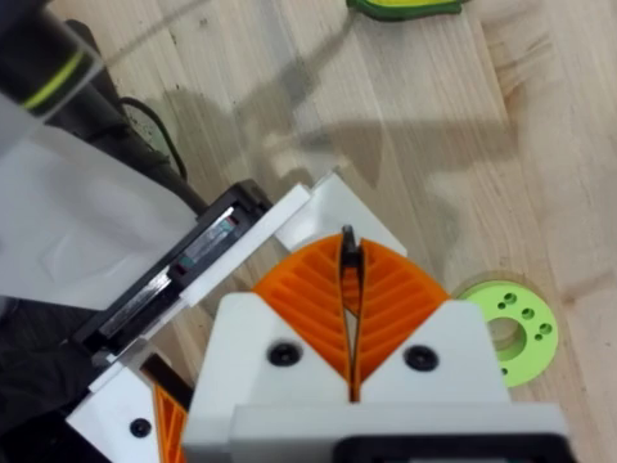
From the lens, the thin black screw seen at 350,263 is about 7.1 in away.
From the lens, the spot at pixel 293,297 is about 6.5 in away.
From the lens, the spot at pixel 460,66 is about 14.2 in away.
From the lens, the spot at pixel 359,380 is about 5.3 in away.
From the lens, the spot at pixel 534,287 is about 15.5 in away.
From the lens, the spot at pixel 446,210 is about 15.3 in away.
